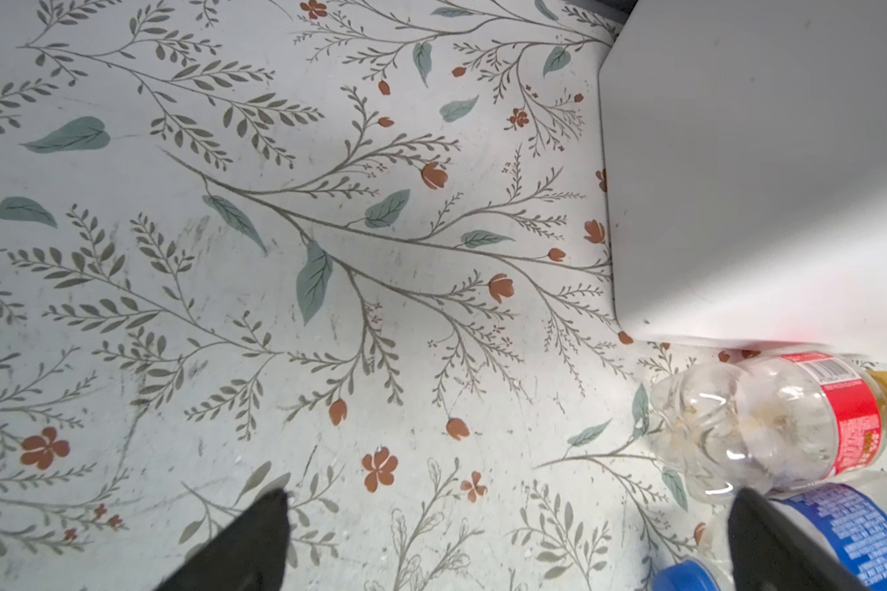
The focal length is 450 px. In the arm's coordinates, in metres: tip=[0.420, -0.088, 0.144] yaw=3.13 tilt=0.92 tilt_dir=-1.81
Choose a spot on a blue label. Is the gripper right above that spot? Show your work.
Blue label: pixel (864, 538)
Spot straight below the gripper: (425, 498)
Gap right in the picture: about 0.196 m
Gap up in the picture: about -0.019 m
Picture right, in the arm's axes = (cos(yaw), sin(yaw)) = (cos(3.13), sin(3.13)) = (-1.000, 0.012)
Picture up, in the arm's axes = (-sin(yaw), cos(yaw)) = (-0.012, -1.000)
Move = gap right * picture right + gap up * picture up = 0.196 * (-1.000, 0.012) + (-0.019) * (-0.012, -1.000) = (-0.196, 0.021) m
Goal = tip + move = (0.420, -0.088) + (-0.196, 0.021) = (0.224, -0.067) m
Length of the move = sqrt((-0.196)^2 + 0.021^2) = 0.197 m
Lined up (within 0.02 m)? 0.197 >= 0.02, so no
